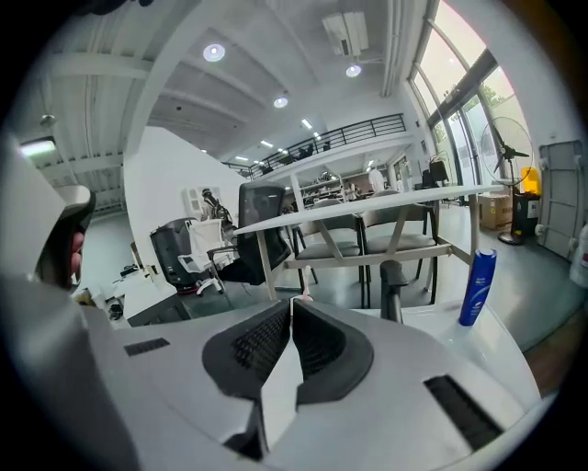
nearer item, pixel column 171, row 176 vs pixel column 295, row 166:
Pixel column 171, row 176
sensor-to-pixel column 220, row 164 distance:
3.80 m
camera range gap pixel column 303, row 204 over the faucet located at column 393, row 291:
5.46 m
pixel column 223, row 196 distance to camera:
3.70 m
